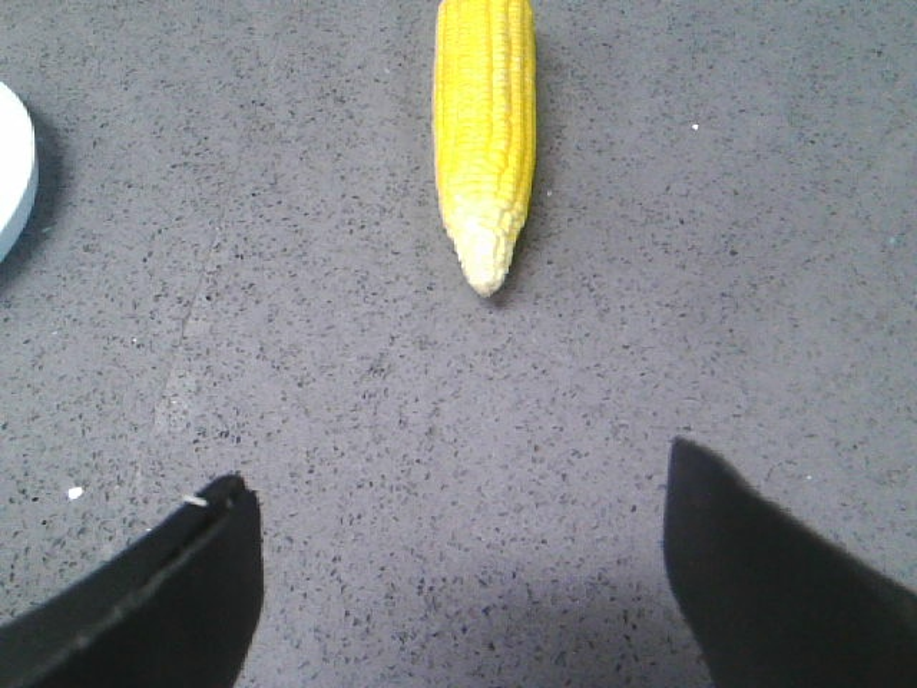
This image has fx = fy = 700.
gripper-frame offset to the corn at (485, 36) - 0.9 cm to the right, 8.2 cm up, 25.9 cm forward
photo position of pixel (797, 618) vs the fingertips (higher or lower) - lower
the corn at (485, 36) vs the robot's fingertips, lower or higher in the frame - higher
